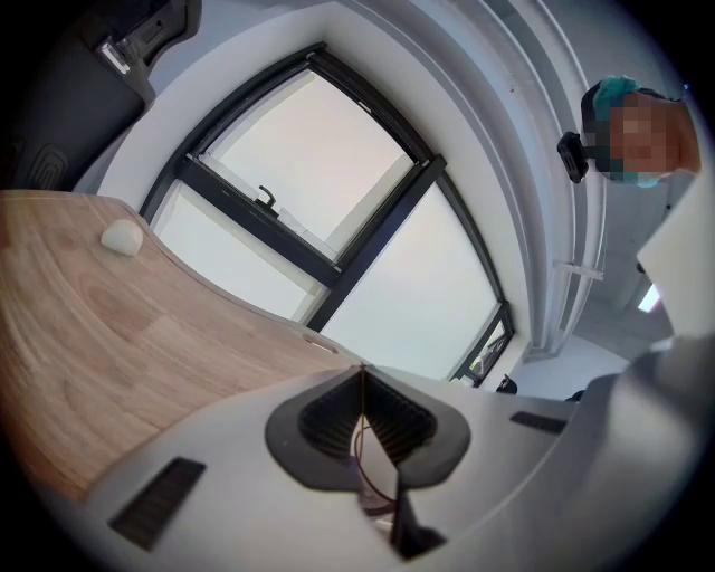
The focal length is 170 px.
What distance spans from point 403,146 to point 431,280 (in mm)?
785

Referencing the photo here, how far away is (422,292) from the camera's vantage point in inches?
40.59

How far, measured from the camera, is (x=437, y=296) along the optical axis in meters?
1.092

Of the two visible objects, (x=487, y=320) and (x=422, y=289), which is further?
(x=487, y=320)

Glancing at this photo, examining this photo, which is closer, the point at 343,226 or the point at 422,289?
the point at 343,226

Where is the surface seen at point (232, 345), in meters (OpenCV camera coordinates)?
(-0.179, 0.087, 0.202)

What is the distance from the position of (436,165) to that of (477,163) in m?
0.210

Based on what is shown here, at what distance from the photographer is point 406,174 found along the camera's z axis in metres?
0.747

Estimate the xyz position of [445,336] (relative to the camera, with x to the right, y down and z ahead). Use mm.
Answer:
(718, 425, 1264)

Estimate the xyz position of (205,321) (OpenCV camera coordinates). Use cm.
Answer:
(-22.4, 5.3, 19.5)

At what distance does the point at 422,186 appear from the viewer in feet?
2.384

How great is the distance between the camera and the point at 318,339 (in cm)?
44.5

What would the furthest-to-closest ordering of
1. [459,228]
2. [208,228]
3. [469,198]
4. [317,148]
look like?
1. [459,228]
2. [469,198]
3. [317,148]
4. [208,228]

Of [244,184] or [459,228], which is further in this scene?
[459,228]

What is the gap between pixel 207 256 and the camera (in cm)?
54.5

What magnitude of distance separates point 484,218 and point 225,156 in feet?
4.599

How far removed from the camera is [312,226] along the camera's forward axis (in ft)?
2.275

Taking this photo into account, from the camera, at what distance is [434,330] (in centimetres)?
117.9

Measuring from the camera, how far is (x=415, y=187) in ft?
2.350

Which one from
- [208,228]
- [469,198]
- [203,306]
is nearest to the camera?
[203,306]

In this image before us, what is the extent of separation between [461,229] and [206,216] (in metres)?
1.412

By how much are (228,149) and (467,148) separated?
1.048 meters

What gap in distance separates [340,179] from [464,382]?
93.12 inches
